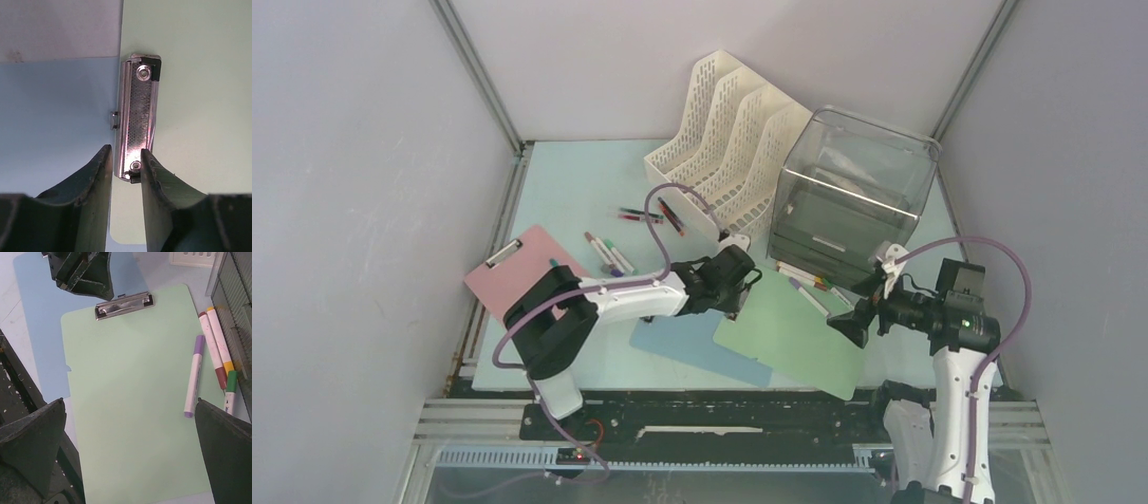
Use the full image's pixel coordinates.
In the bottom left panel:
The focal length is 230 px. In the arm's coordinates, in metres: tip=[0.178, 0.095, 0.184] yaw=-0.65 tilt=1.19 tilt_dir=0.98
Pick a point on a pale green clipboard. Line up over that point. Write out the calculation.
Pale green clipboard: at (133, 409)
Going straight down, the gripper lands at: (147, 426)
Gap right in the picture ≈ -0.020 m
Gap up in the picture ≈ 0.025 m
Picture right, in the arm's axes = (cos(yaw), sin(yaw)) = (cos(-0.65), sin(-0.65)) = (0.796, -0.605)
Picture up, in the arm's axes = (-sin(yaw), cos(yaw)) = (0.605, 0.796)
Move = gap right × picture right + gap up × picture up = -0.020 × (0.796, -0.605) + 0.025 × (0.605, 0.796) = (-0.001, 0.032) m
New position = tip + move = (0.178, 0.095) + (-0.001, 0.032) = (0.177, 0.127) m
Length of the move = √((-0.001)² + 0.032²) = 0.032 m
Lined up to begin with (within 0.02 m)? 0.032 ≥ 0.02, so no
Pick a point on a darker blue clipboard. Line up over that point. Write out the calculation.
Darker blue clipboard: at (39, 330)
Going straight down, the gripper lands at: (147, 426)
Gap right in the picture ≈ -0.182 m
Gap up in the picture ≈ 0.162 m
Picture right, in the arm's axes = (cos(yaw), sin(yaw)) = (cos(-0.65), sin(-0.65)) = (0.796, -0.605)
Picture up, in the arm's axes = (-sin(yaw), cos(yaw)) = (0.605, 0.796)
Move = gap right × picture right + gap up × picture up = -0.182 × (0.796, -0.605) + 0.162 × (0.605, 0.796) = (-0.047, 0.239) m
New position = tip + move = (0.178, 0.095) + (-0.047, 0.239) = (0.131, 0.334) m
Length of the move = √((-0.047)² + 0.239²) = 0.244 m
Lined up to begin with (within 0.02 m)? 0.244 ≥ 0.02, so no
